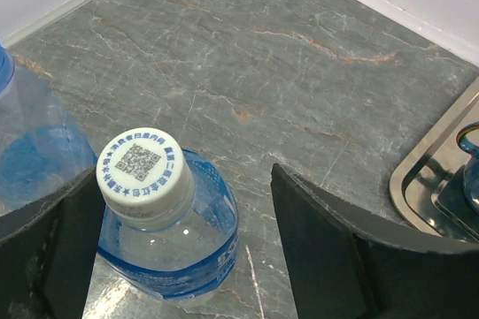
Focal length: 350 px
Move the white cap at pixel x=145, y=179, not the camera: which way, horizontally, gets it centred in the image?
right
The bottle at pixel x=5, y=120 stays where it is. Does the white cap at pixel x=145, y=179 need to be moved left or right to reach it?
left
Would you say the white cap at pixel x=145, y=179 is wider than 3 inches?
no
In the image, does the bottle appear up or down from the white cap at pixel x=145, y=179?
up
